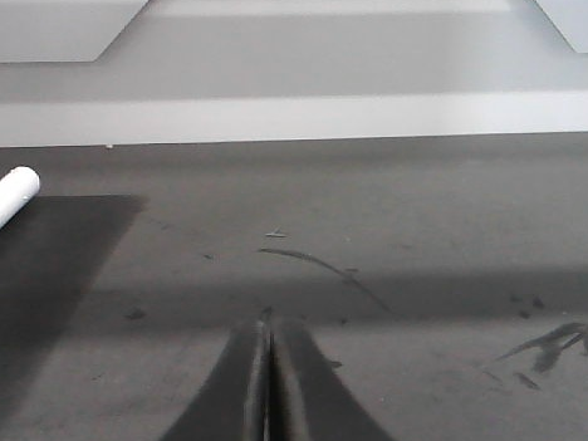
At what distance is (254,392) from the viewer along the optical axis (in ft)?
0.29

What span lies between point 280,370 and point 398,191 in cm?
68.3

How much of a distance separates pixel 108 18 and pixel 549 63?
67.5 cm

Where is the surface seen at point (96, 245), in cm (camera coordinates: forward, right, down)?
(58.4, -18.9, 2.4)

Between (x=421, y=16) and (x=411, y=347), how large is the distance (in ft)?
2.08

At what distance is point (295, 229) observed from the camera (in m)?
0.65

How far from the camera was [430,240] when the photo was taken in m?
0.63

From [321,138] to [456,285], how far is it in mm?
506

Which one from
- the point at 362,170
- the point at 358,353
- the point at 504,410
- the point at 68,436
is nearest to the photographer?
the point at 68,436

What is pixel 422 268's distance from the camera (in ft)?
1.86

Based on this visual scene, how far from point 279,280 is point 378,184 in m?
0.29

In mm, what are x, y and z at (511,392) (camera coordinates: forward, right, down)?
(405, 138, 109)

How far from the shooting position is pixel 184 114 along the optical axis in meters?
0.95

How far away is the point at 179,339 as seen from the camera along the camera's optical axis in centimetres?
44.1

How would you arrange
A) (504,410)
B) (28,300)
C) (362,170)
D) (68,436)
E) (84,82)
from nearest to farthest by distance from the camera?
1. (68,436)
2. (504,410)
3. (28,300)
4. (362,170)
5. (84,82)

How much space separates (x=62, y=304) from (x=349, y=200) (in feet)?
1.20

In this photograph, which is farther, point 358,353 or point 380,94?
point 380,94

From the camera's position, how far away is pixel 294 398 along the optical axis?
3.49 inches

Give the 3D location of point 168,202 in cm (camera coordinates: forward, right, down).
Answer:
(71.4, -14.6, -2.1)

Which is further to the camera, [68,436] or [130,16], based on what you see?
[130,16]

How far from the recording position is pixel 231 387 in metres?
0.09

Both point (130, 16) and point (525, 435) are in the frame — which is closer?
point (525, 435)

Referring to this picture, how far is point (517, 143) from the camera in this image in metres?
0.97
